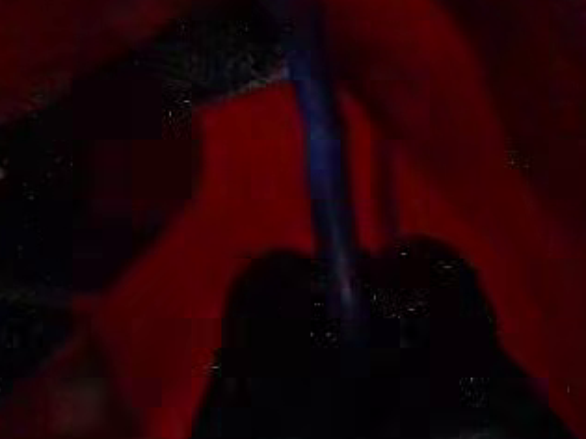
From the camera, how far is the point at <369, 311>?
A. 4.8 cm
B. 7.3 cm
B
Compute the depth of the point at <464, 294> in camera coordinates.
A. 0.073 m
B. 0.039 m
A
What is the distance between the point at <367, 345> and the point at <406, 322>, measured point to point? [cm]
0.5 cm
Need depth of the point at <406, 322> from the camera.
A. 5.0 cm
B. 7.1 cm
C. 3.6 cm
B
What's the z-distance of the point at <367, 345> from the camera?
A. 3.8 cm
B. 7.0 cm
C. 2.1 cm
B
